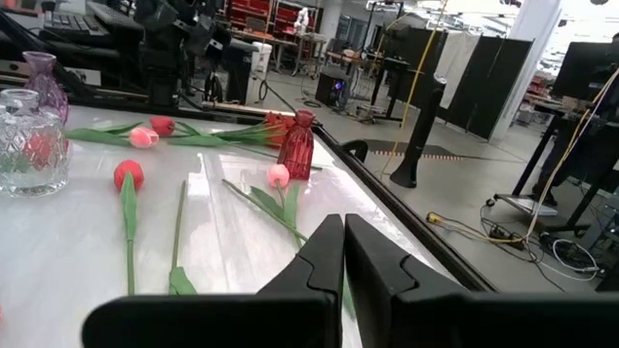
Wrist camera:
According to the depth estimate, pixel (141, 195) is 0.39 meters from the camera.
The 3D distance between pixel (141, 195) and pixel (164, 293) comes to 0.17 meters.
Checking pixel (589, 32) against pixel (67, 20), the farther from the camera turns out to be pixel (589, 32).
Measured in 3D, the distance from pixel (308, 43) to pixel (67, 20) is 4.83 meters.
